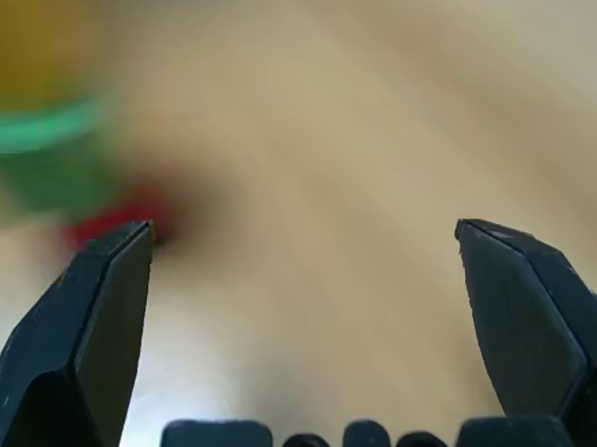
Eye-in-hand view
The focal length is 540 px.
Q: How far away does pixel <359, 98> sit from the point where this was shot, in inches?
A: ~10 inches.
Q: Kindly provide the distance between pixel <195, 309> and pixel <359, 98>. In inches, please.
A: ~5 inches.
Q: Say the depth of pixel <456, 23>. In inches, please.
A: ~11 inches.
